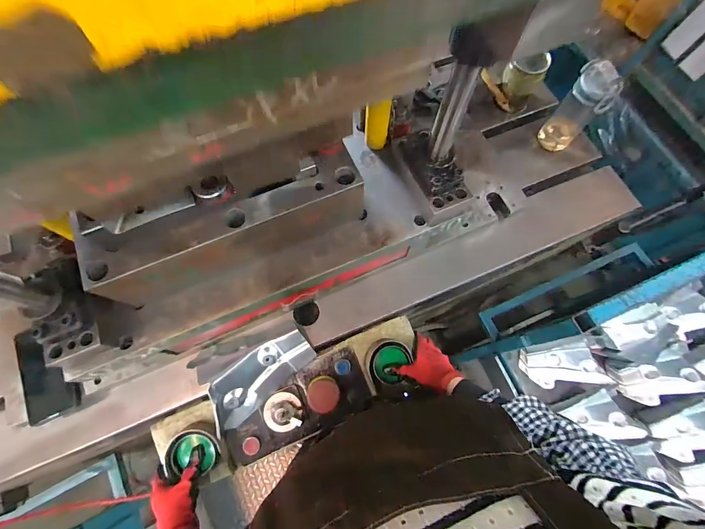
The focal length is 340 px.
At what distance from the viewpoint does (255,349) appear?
0.584 metres

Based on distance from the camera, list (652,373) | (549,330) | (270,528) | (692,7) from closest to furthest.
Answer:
(270,528)
(549,330)
(652,373)
(692,7)

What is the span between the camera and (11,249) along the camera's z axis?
0.626 meters

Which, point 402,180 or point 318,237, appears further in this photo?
point 402,180

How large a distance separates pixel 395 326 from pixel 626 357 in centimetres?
66.7

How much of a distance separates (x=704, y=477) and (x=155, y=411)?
1.333 m

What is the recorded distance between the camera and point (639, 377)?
93.3 cm

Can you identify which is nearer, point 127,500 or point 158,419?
point 158,419

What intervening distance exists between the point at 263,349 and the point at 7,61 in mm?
524

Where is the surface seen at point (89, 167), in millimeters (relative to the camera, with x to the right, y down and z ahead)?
(-168, -62, 214)

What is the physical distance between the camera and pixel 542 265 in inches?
61.11

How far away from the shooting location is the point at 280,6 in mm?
146

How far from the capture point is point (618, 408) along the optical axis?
2.982 feet

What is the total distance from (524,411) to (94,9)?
0.525m

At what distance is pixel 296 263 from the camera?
52.2 cm

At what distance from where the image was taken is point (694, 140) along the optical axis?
1.275 metres

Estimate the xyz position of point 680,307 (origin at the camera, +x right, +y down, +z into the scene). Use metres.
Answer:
(0.993, 0.129, 1.015)

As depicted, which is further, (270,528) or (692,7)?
(692,7)

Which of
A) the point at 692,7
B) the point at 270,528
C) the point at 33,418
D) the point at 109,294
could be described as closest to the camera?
the point at 270,528

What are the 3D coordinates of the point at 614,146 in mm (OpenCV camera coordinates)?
(1179, -530, 1507)

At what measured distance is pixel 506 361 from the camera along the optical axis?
1024 millimetres

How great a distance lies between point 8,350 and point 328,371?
21.56 inches

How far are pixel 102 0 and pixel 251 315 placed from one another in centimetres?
53.1
